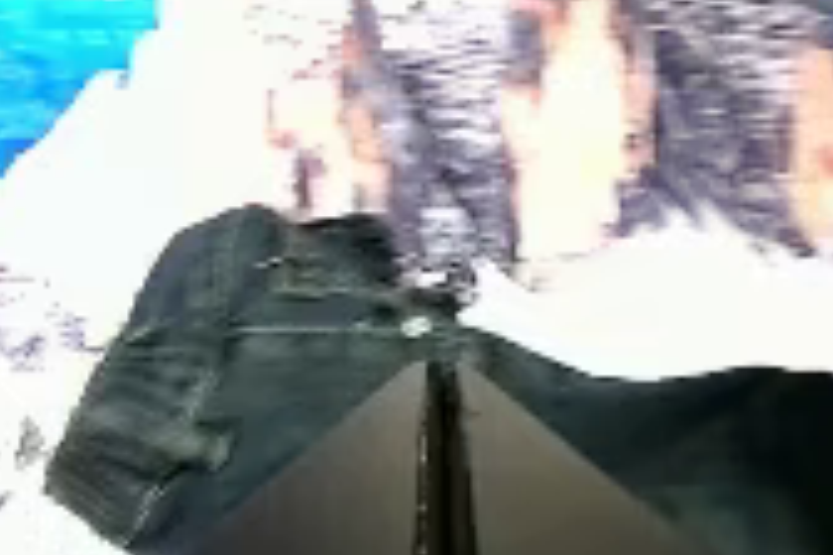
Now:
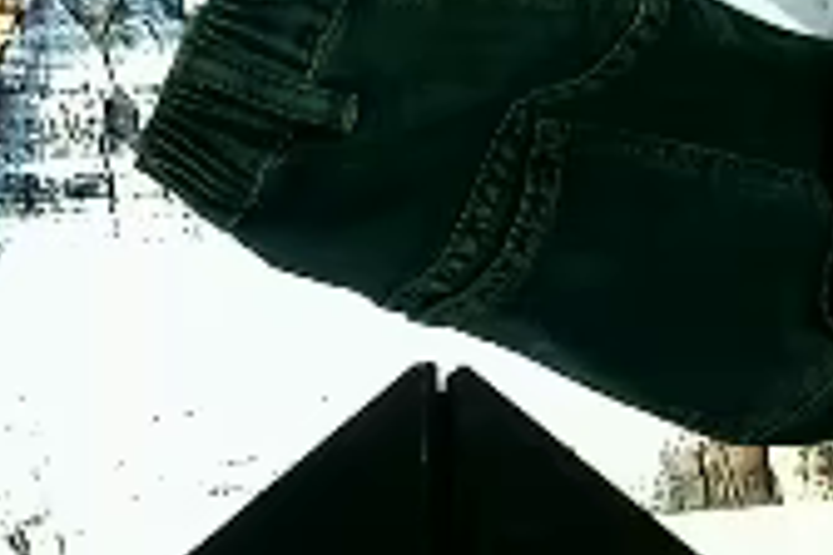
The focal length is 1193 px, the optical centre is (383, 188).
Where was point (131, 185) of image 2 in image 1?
[37, 499]
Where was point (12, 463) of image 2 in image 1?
out of view
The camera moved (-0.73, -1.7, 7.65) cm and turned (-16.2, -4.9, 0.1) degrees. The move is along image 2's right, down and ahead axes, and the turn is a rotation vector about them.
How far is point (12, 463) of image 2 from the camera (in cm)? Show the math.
Same point in image 1: out of view, so can't triangulate
Depth by eye ≈ 42.4 cm
